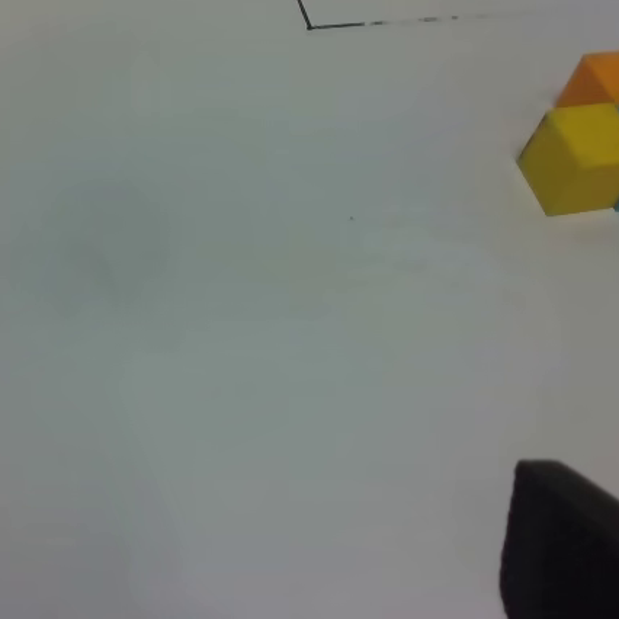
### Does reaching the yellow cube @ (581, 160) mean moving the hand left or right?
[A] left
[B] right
B

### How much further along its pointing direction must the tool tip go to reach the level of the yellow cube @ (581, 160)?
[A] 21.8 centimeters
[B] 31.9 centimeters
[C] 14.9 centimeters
B

